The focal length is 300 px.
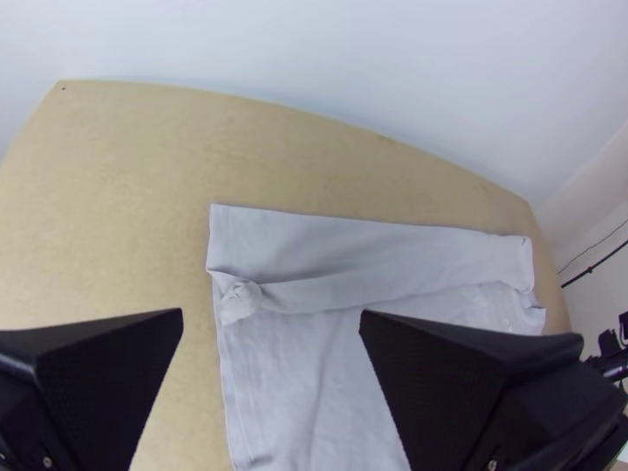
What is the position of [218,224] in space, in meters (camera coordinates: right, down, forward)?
(-0.100, -0.012, 0.305)

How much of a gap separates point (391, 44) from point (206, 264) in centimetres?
43.0

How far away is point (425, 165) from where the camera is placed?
1.833 ft

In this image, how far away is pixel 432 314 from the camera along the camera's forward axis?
0.364m

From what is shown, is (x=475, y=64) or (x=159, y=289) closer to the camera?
(x=159, y=289)

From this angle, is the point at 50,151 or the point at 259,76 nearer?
the point at 50,151

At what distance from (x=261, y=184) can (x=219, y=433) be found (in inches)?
10.88

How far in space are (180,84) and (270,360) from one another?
0.421 m

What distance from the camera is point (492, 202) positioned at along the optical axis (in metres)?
0.633

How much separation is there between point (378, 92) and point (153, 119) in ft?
1.233

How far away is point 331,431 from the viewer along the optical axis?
243mm

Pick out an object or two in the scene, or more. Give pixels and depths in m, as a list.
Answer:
- shirt (240, 299): 0.275 m

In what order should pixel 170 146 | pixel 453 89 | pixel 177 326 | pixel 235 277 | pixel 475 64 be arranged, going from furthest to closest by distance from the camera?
1. pixel 453 89
2. pixel 475 64
3. pixel 170 146
4. pixel 235 277
5. pixel 177 326

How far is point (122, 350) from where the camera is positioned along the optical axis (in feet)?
0.193

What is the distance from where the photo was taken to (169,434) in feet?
0.608

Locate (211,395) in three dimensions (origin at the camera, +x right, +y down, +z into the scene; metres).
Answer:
(-0.083, 0.137, 0.219)

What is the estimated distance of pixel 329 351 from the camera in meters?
0.284

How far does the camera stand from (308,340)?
0.281m
